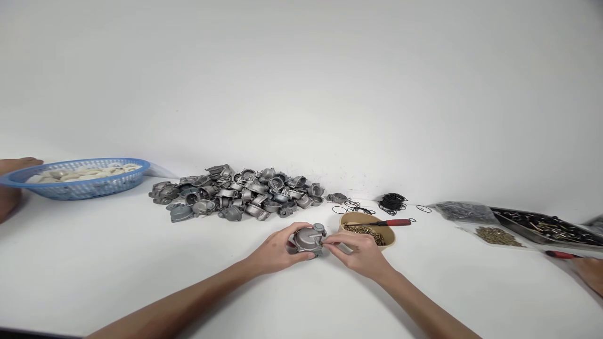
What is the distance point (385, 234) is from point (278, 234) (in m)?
0.334

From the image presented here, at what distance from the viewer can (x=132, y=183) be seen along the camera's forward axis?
1.763ft

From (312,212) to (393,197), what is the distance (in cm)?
34.5

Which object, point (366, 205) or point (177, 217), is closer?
point (177, 217)

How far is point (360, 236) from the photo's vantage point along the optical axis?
0.930 feet

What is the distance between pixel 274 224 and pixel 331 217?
0.197 meters

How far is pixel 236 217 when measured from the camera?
417mm

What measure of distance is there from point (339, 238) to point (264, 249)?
14.9 cm

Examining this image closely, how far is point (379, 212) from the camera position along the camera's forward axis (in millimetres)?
577

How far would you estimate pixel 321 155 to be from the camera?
1.924 ft

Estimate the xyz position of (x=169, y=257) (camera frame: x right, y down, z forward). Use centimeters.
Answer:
(-28.0, 25.1, 31.2)

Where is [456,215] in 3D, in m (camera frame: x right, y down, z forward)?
(0.615, 0.244, 0.576)

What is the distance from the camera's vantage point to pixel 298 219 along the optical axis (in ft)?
1.568

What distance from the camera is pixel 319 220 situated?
47.8 centimetres

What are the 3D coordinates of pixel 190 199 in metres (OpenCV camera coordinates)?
(-0.370, 0.136, 0.489)

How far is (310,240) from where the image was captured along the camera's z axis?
30.8 centimetres

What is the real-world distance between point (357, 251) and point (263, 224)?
27.2 cm

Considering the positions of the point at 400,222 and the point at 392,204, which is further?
the point at 392,204

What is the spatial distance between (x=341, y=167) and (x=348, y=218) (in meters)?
0.249

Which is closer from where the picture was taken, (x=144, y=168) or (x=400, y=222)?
(x=400, y=222)

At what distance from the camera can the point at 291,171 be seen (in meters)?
0.609
